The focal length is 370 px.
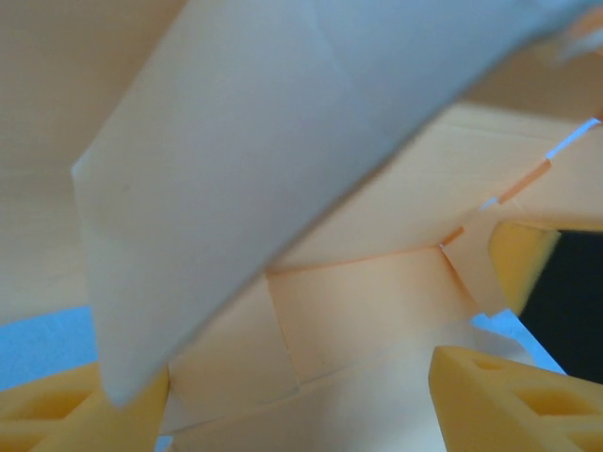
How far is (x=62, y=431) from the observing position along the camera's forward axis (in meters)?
0.06

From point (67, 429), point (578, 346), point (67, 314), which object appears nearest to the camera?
point (67, 429)

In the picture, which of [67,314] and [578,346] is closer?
[578,346]

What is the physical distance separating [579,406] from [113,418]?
84 millimetres

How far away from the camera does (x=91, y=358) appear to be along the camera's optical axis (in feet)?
0.55

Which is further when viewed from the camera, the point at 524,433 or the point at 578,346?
the point at 578,346

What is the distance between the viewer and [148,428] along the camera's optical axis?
0.270ft

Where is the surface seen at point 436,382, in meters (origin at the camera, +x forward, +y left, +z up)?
(0.091, -0.035, -0.038)

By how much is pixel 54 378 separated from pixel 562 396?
0.324 ft

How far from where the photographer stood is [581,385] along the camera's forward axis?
0.226ft

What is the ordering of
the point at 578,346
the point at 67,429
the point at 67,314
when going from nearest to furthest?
the point at 67,429, the point at 578,346, the point at 67,314

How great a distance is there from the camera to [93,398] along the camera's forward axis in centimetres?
6.6

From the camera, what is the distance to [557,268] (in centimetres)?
12.2

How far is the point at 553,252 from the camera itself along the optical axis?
0.12 meters

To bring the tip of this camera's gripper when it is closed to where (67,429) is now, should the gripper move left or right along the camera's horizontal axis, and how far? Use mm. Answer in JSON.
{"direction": "left", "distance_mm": 36}

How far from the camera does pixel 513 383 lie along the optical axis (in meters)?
0.07

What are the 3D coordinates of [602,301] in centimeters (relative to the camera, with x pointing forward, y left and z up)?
(11.2, -9.4, -2.3)

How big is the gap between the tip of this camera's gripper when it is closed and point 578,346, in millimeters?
94

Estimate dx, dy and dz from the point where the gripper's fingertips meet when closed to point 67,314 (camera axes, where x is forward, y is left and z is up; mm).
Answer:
(78, 107, -5)

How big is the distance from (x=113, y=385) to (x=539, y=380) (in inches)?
3.23

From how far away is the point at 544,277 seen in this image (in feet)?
0.41

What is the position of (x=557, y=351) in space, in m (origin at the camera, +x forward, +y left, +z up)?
(0.124, -0.088, -0.042)

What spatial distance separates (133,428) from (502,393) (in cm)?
7.2

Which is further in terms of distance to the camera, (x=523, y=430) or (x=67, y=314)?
(x=67, y=314)

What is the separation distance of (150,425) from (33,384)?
0.03 m

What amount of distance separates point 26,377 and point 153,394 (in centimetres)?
11.2

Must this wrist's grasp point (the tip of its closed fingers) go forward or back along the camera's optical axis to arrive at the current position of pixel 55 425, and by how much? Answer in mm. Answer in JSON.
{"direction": "back", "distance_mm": 34}
